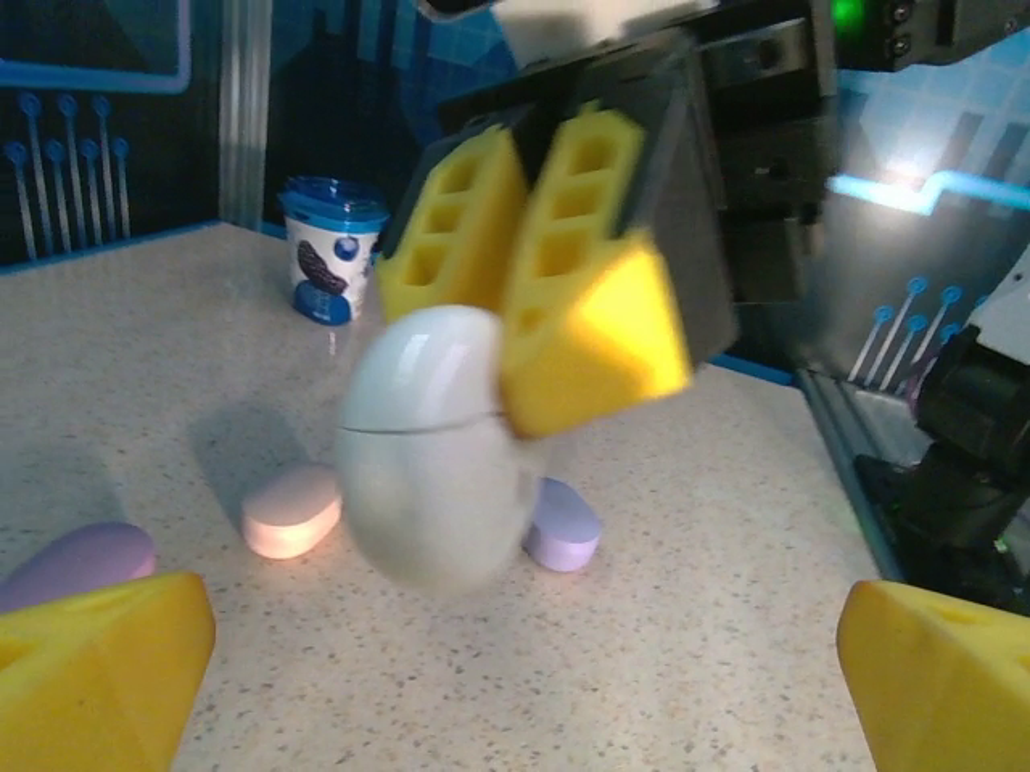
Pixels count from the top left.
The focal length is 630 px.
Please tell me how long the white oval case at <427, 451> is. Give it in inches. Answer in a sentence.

The real-world length of the white oval case at <427, 451> comes to approximately 1.8 in.

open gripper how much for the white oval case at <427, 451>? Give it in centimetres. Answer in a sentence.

In reality, the white oval case at <427, 451> is 2.9 cm wide.

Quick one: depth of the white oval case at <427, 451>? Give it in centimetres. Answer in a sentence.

The white oval case at <427, 451> is at a depth of 9.0 cm.

